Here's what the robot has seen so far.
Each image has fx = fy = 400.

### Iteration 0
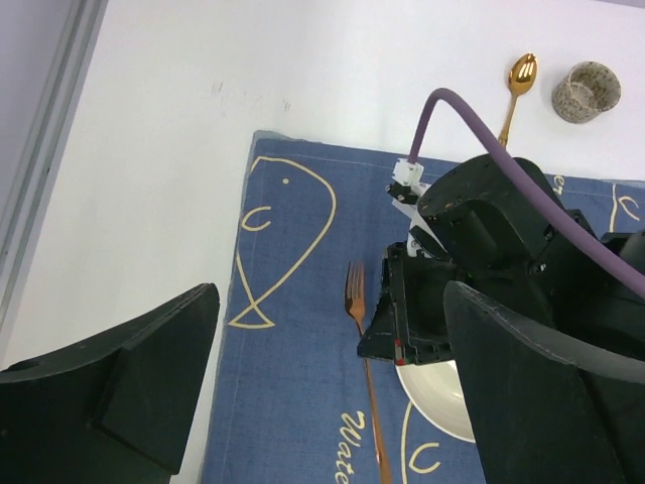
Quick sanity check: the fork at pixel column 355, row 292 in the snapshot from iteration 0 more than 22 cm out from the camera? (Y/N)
Y.
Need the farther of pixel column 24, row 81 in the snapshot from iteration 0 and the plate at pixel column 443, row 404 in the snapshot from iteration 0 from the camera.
pixel column 24, row 81 in the snapshot from iteration 0

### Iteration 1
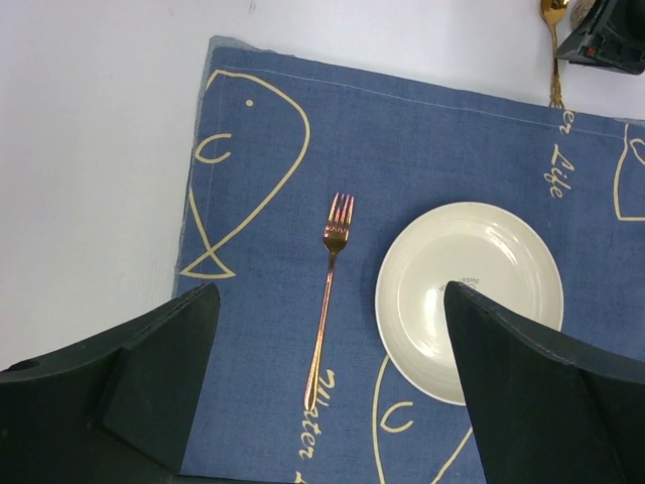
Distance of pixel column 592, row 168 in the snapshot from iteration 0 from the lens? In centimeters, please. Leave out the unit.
51.5
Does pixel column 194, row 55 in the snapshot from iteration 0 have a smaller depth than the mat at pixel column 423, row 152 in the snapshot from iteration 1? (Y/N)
N.

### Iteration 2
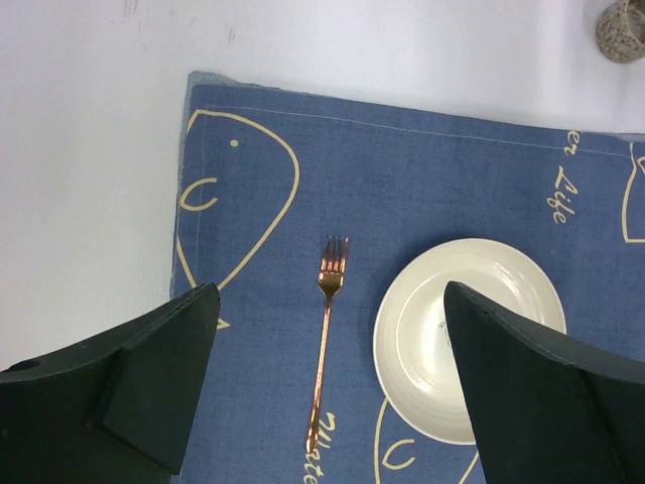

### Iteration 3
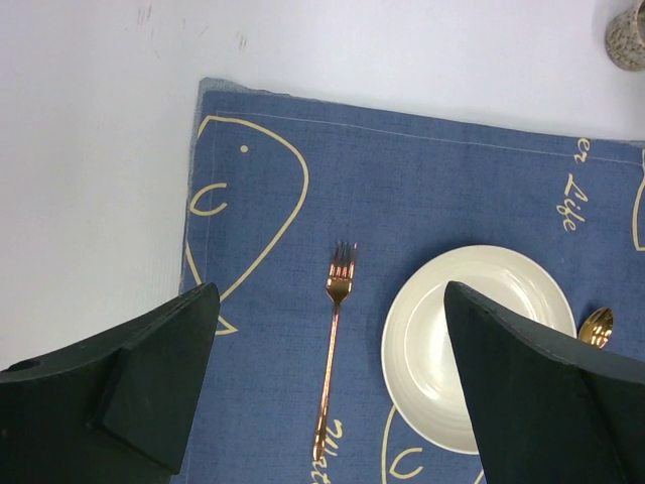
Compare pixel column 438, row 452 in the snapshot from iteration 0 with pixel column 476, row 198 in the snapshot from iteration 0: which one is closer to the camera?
pixel column 476, row 198 in the snapshot from iteration 0
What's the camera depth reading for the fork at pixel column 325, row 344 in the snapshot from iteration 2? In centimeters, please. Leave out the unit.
38.1
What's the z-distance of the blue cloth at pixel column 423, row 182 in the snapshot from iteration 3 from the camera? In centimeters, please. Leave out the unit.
39.2
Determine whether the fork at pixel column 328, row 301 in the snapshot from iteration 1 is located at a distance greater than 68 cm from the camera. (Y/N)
N.
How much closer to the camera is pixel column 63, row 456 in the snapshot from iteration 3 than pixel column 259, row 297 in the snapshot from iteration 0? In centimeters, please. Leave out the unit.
37.4
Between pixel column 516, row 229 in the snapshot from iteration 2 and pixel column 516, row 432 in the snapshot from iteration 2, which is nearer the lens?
pixel column 516, row 432 in the snapshot from iteration 2
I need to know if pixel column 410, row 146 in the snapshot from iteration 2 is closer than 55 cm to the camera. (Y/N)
Y.
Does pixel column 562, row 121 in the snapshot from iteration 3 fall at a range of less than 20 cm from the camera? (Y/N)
N.
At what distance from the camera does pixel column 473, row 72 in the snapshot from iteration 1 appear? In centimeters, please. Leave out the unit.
42.8
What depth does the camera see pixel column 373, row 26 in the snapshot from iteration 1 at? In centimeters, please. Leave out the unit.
41.5
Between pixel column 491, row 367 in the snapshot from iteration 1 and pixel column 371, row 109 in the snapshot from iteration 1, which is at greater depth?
pixel column 371, row 109 in the snapshot from iteration 1
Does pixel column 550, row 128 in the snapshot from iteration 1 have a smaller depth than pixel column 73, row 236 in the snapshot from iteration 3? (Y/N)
N.
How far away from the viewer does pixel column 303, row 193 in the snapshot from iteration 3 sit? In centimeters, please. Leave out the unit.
37.6
